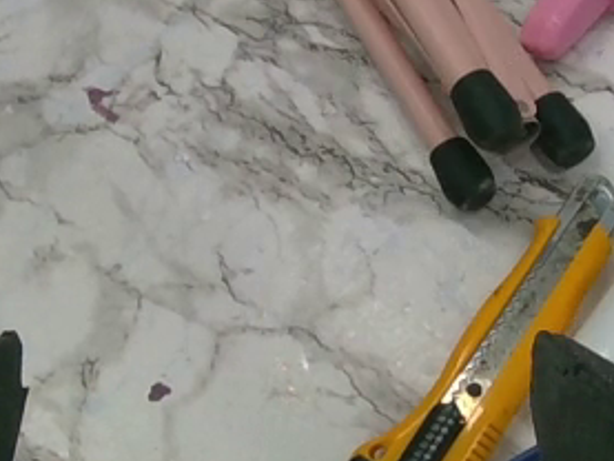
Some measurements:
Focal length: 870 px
Prompt: What is the depth value of point (158, 216)? Give it in centimetres. Just the number.
Response: 38.2

Prompt: Which has the larger distance to the camera, point (63, 253) or point (526, 111)?
Response: point (63, 253)

Prompt: Camera distance of point (526, 264)? Give it in centimetres. Just the number.
Response: 31.6

Prompt: How far does the camera sit from point (38, 158)? Give it in centimetres. Just the number.
Response: 41.1

Prompt: What's the depth to point (120, 391)? Give it in centimetres. Just the number.
Response: 35.4

Prompt: Guess how far point (134, 116) is from the lens. Give it in centimetres. Just the number.
Response: 40.7

Prompt: If you stretched a string from point (526, 111) straight to point (526, 264), how long would it be? Give it in centimetres. Just the number.
Response: 5.8

Prompt: Compute the norm of the vector from point (120, 391) to point (38, 158). Give it in centimetres. Just the number.
Response: 12.6

